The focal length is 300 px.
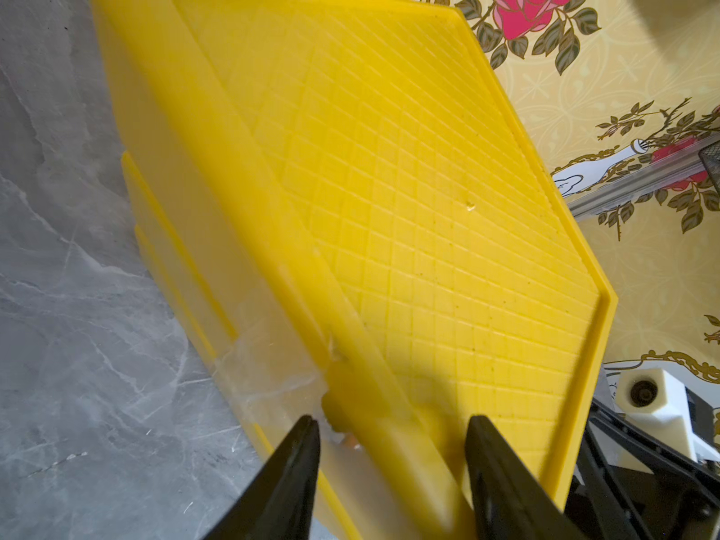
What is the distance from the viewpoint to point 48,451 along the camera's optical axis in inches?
8.32

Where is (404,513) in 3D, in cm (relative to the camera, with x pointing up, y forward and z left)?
(-5.5, 7.4, -1.1)

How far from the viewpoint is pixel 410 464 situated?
7.2 cm

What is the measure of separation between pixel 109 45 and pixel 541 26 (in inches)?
18.72

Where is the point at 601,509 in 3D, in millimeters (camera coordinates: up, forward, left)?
(-102, 130, -110)

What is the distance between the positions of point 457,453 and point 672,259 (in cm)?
80.4

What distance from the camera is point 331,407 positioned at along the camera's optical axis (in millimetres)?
77

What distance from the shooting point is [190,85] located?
77 mm

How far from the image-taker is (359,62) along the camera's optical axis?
12.5 cm

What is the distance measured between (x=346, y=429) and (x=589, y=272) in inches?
7.11

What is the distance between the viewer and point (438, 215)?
12.2 cm

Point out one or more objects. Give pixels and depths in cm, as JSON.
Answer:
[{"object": "yellow three-drawer cabinet", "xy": [421, 211], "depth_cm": 11.8}]

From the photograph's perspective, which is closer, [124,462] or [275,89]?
[275,89]

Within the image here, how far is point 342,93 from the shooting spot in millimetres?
115

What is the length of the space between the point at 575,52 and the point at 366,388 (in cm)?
54.1

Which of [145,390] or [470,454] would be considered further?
[145,390]

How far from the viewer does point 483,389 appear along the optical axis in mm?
107

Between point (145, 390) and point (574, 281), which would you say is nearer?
point (574, 281)
